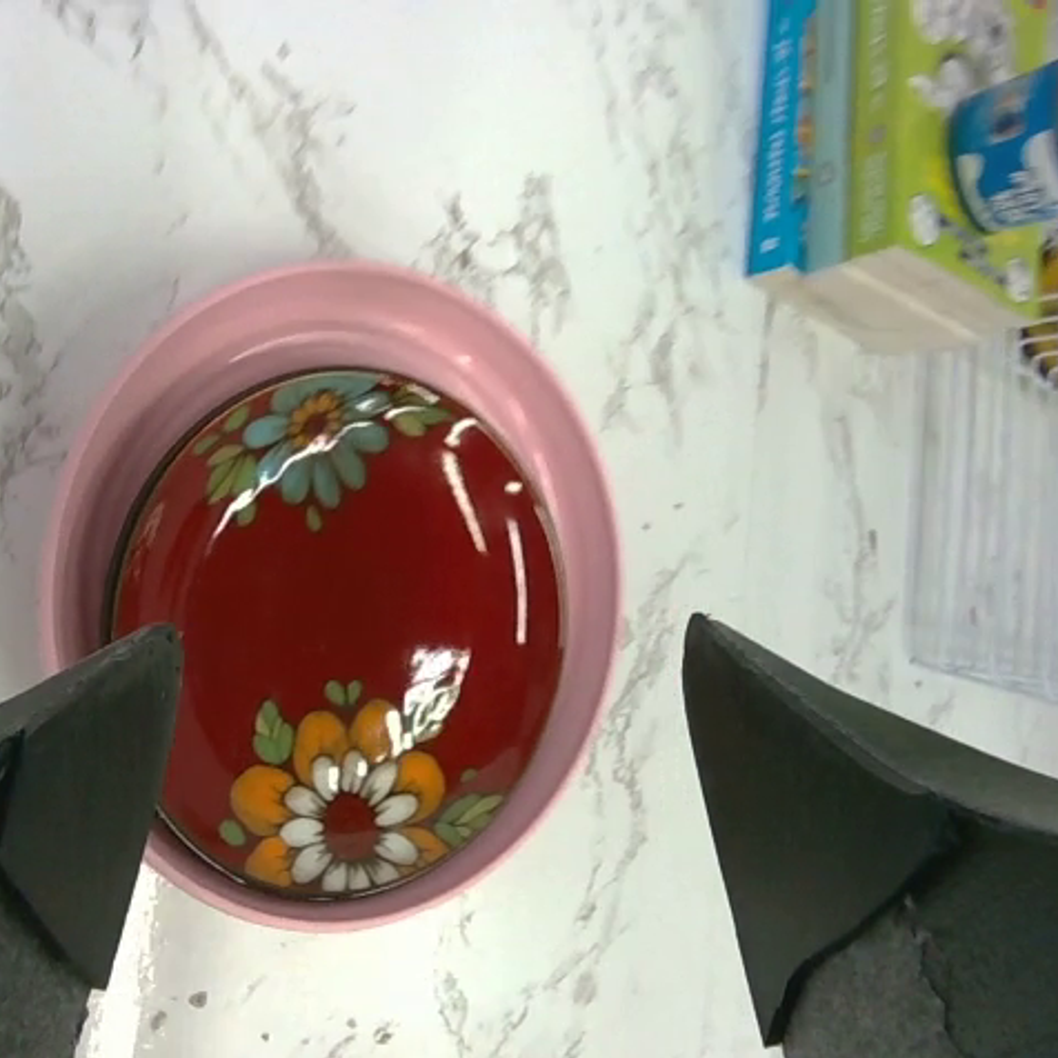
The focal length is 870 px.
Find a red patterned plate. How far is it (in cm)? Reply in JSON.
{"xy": [343, 545], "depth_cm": 27.2}
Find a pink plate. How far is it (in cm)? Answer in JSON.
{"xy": [298, 321], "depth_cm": 26.0}
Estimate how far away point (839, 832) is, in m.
0.090
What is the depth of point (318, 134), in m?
0.285
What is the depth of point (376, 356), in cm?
28.2
